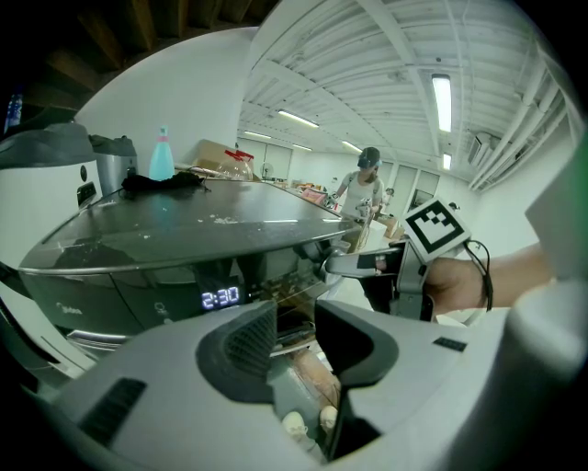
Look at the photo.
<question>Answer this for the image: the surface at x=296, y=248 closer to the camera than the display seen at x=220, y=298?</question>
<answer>No.</answer>
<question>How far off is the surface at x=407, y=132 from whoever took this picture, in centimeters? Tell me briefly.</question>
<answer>Measured from the camera, the surface at x=407, y=132 is 219.0 centimeters away.</answer>
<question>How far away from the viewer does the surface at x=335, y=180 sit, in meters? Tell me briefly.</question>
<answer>In camera coordinates, the surface at x=335, y=180 has a depth of 4.779 meters.</answer>
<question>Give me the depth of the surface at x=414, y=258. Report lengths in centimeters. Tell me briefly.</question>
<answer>The surface at x=414, y=258 appears at a camera distance of 12.0 centimeters.</answer>
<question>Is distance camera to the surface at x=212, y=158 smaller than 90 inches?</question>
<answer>Yes.</answer>
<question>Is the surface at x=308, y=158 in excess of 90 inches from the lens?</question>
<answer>Yes.</answer>
